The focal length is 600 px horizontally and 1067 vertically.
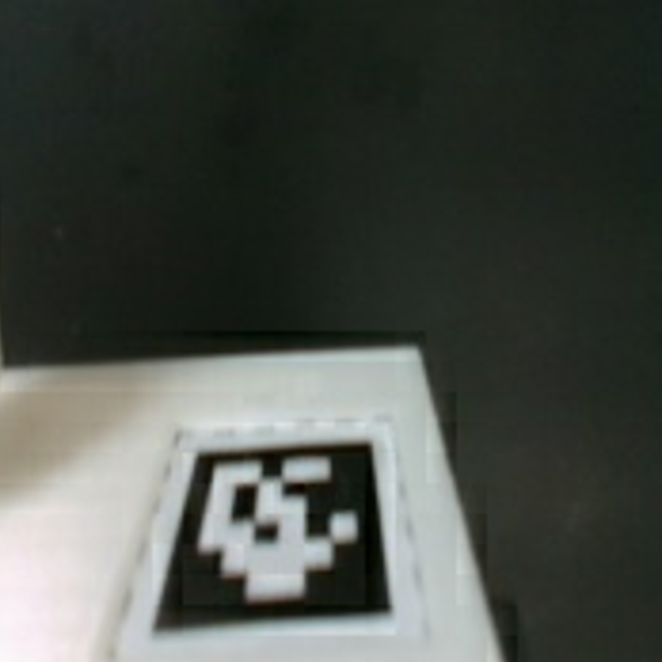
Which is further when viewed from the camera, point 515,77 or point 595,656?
point 595,656

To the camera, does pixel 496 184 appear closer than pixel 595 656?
Yes

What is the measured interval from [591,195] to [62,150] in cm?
11.3

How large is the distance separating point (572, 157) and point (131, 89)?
0.308 ft

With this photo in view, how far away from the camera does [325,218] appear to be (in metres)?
0.13

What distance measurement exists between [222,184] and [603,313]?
0.289 feet

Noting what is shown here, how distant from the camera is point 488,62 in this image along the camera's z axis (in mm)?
126

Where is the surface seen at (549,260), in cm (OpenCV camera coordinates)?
(4.9, -0.9, 13.5)

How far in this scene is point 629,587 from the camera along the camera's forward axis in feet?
0.51

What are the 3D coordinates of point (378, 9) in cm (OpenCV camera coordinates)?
(1.0, -3.7, 12.2)

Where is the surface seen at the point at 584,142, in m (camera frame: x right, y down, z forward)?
(0.055, -0.023, 0.130)

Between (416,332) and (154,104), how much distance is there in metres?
0.06

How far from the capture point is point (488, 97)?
0.417 ft

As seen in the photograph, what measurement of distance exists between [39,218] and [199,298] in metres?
0.03

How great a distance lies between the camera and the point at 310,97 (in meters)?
0.12

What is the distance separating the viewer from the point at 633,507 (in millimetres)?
150

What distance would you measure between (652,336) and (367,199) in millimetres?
70

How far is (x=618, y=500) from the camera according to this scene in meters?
0.15

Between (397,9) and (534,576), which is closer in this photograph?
(397,9)

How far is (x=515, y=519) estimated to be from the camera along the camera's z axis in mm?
149

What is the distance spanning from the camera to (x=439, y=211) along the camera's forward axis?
0.432 ft
